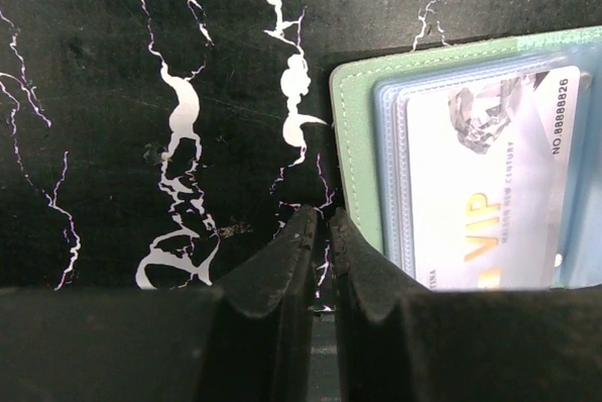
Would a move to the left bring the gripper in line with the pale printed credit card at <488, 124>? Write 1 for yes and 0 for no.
0
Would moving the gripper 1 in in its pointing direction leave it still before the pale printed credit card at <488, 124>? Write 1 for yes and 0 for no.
0
